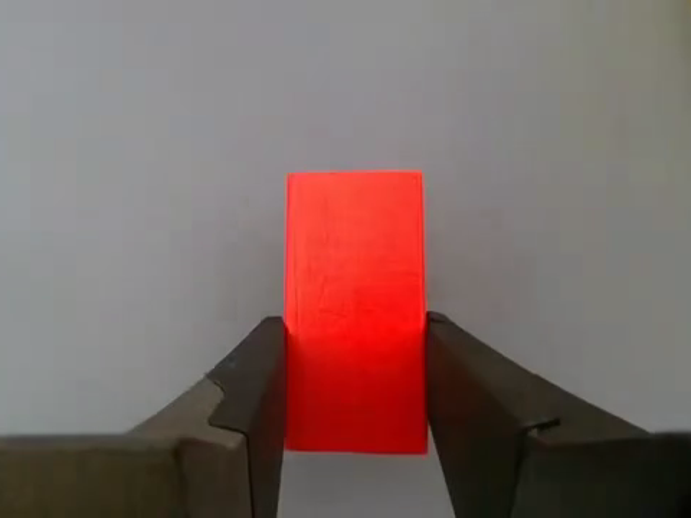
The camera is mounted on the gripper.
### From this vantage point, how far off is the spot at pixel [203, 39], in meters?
Roughly 0.160 meters.

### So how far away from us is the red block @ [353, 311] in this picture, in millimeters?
Estimated at 109 millimeters.

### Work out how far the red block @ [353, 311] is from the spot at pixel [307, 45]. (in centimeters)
They're about 10.1 centimeters apart.

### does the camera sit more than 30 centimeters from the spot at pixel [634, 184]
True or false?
False

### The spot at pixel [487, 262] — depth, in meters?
I'd estimate 0.141 meters.

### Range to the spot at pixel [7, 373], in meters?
Roughly 0.130 meters from the viewpoint.

